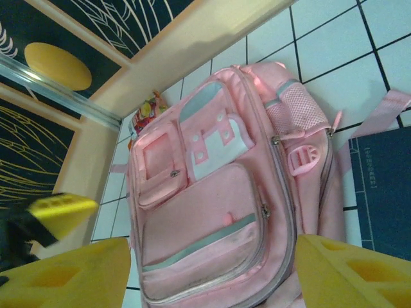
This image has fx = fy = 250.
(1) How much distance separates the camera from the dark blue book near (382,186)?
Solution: 0.244 m
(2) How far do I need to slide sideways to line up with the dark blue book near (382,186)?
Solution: right: 0.170 m
